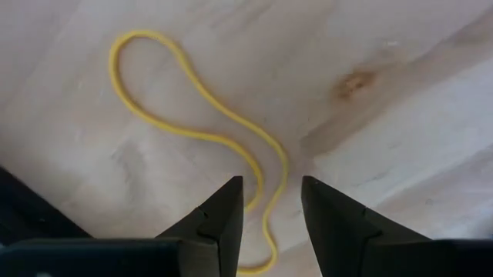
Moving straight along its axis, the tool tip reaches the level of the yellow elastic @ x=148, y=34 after 0.4 inches.
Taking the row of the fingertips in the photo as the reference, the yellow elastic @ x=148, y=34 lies above it.
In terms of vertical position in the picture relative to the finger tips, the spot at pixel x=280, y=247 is further down.
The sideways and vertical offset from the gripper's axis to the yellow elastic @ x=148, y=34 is 2.0 inches to the left and 2.4 inches up.
